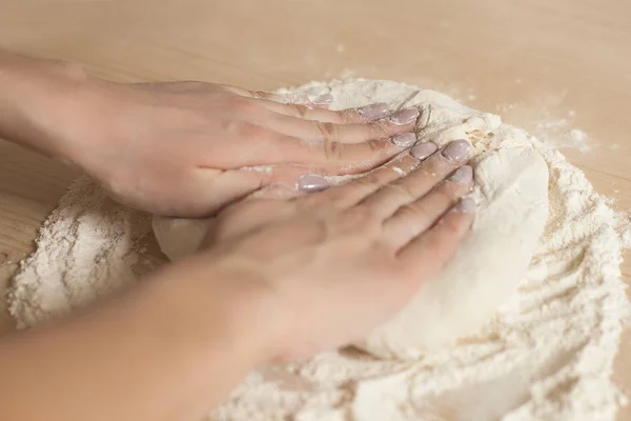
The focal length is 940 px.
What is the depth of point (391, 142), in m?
0.549
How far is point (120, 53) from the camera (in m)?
0.693
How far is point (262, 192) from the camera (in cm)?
49.4
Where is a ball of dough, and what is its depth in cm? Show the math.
Pixel: (485, 241)
Endpoints: (154, 225), (545, 216)
Apparent size = √((545 - 154)² + (225 - 216)²) = 391 px
Physical size ≈ 21.0 cm
Distance from the camera = focal length × physical size / apparent size = 940 × 21.0 / 391 = 50.5 cm
